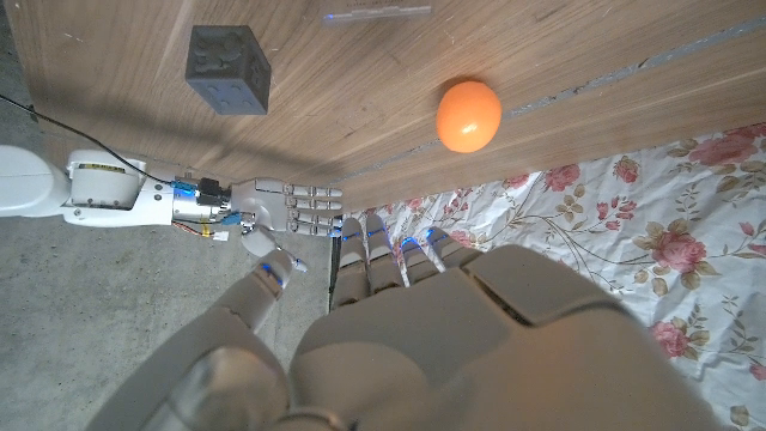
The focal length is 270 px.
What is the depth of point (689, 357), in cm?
39.2
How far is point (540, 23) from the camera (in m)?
0.247
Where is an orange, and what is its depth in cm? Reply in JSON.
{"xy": [468, 116], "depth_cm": 29.8}
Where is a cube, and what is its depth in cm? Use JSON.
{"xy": [230, 70], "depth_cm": 24.7}
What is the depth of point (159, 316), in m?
0.714
